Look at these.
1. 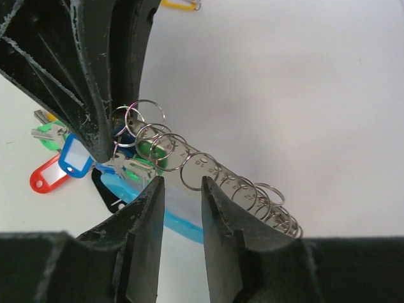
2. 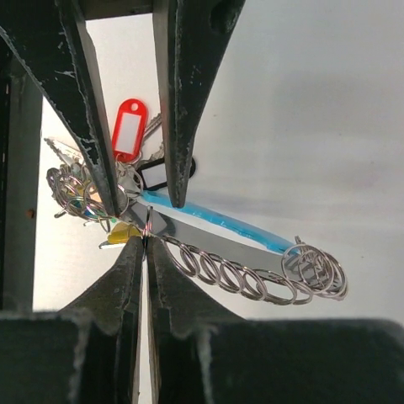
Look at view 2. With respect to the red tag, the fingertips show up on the right side of the frame.
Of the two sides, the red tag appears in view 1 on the left.
